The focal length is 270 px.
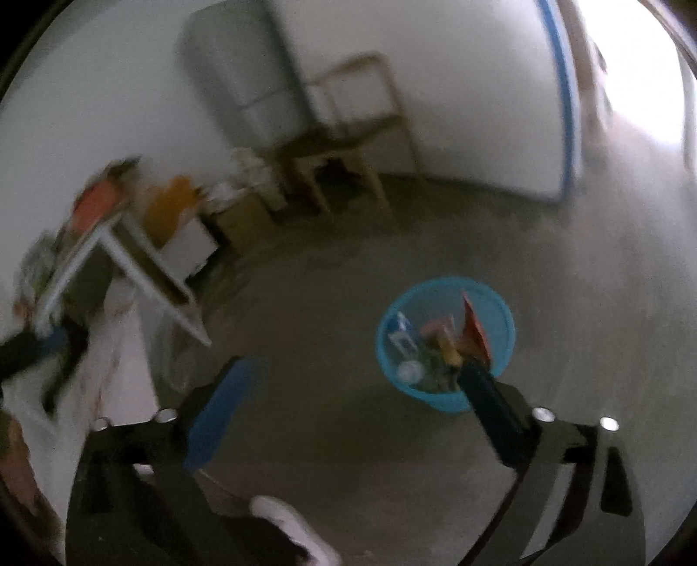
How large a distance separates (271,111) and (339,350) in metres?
1.527

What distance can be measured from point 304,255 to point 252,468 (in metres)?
0.883

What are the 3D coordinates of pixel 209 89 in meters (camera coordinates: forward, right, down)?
(1.342, -1.073, -1.439)

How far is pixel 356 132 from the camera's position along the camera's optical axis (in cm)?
88.3

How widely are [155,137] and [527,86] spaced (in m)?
2.242

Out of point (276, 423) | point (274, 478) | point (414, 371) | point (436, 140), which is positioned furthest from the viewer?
point (436, 140)

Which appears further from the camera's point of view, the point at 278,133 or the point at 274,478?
the point at 278,133

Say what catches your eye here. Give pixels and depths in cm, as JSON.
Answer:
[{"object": "wooden chair", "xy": [348, 144], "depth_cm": 84.5}]

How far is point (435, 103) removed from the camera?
2.964 ft

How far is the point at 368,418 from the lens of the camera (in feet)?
1.948

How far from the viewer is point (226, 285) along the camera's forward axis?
128.1cm

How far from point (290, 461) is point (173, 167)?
203.0cm

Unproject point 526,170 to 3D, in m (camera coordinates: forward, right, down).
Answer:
(0.859, 0.695, -0.472)

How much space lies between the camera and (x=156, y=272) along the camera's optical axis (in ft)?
4.375

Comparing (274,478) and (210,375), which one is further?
(210,375)

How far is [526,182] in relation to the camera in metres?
0.897

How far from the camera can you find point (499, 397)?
7.6 centimetres

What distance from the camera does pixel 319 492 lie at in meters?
0.493
